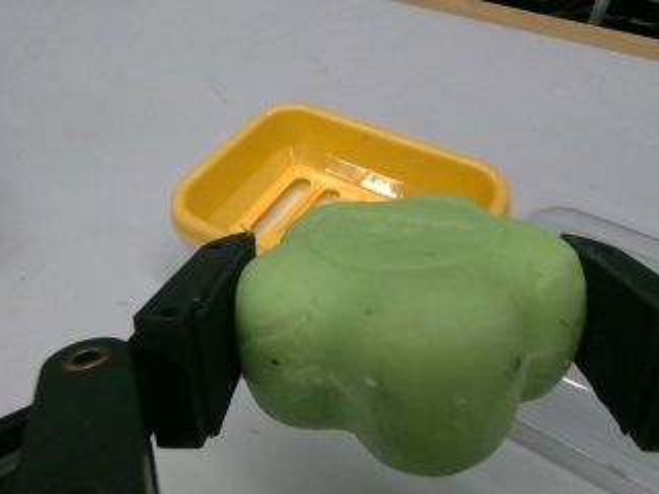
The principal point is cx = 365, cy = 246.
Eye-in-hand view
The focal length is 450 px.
(1) Find the green soap in the camera frame (x right, y down, z forward) and report its coordinates in metres.
Solution: (0.007, 0.008, 0.066)
